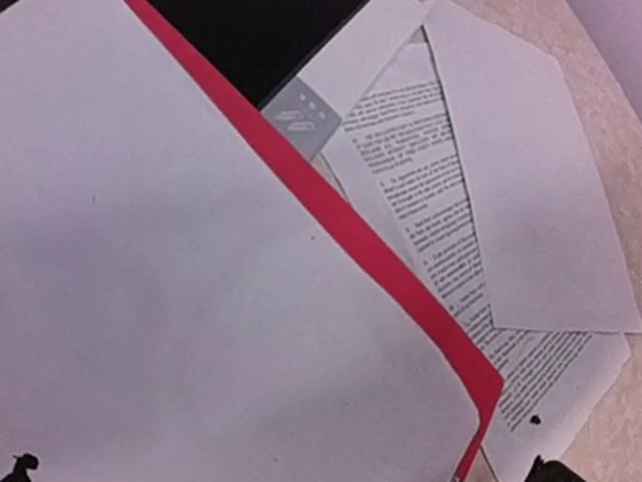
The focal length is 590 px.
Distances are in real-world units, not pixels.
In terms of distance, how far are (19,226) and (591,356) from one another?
37.9cm

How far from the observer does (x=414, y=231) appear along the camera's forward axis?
0.338m

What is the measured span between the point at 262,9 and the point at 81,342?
0.694ft

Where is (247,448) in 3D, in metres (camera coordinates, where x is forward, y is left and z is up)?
(0.221, 0.028, -0.082)

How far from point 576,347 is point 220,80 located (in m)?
0.302

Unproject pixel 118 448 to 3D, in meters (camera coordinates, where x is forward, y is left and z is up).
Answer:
(0.193, 0.072, -0.075)

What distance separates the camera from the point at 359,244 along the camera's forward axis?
0.285 m

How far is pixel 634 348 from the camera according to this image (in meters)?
0.435

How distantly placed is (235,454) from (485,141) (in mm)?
299

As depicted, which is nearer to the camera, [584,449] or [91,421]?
[91,421]

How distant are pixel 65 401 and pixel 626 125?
650 millimetres

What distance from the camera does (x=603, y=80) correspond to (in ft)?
2.079

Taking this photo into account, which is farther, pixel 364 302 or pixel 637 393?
pixel 637 393

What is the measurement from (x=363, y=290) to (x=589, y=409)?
0.703 feet

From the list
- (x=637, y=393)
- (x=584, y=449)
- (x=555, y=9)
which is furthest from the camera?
(x=555, y=9)

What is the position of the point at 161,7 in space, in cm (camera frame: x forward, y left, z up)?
(27.8, 8.2, 12.1)

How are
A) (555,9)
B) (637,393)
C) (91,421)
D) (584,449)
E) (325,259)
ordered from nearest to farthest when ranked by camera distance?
(91,421) < (325,259) < (584,449) < (637,393) < (555,9)

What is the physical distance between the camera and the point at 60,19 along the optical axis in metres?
0.215

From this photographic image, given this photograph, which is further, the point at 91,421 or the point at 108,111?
the point at 108,111

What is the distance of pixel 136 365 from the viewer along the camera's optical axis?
20.5 centimetres

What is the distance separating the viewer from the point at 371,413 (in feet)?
0.864

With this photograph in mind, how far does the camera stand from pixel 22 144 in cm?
19.7

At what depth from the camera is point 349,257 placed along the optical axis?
0.915ft
